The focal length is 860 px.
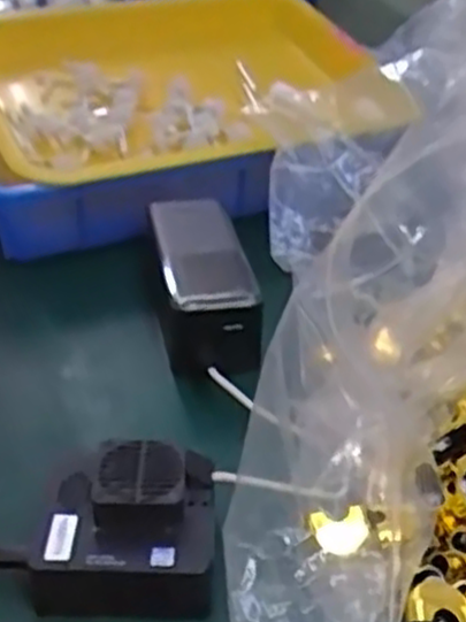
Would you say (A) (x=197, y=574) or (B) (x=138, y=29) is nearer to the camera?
(A) (x=197, y=574)

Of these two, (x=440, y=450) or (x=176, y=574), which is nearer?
(x=176, y=574)

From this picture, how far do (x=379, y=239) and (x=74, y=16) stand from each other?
40.1 centimetres

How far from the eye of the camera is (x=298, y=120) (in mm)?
609

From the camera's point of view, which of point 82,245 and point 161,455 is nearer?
point 161,455

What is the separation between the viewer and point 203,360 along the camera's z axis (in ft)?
1.60

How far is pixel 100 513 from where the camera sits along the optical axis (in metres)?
0.37

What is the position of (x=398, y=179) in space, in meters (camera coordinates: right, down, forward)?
(0.104, -0.081, 0.549)

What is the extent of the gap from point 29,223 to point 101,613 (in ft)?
1.02

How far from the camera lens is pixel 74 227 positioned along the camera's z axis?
0.61m

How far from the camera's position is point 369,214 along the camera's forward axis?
54.5cm

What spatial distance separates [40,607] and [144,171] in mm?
324

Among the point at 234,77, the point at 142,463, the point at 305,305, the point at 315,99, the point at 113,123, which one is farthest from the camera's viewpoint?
the point at 234,77

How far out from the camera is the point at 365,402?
0.39 m

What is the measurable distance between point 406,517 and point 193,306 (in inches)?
6.70

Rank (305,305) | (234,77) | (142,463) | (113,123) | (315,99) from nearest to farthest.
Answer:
(305,305) → (142,463) → (315,99) → (113,123) → (234,77)

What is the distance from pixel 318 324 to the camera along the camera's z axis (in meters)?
0.35

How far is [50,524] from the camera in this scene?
371 mm

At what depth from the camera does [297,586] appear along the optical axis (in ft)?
1.09

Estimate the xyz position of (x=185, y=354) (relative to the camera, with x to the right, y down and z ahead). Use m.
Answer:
(-0.027, 0.025, 0.497)

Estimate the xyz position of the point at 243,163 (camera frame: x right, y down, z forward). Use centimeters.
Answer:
(0.8, -10.6, 64.2)

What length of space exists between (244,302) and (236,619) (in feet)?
0.69

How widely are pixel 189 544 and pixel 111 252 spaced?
0.32 meters
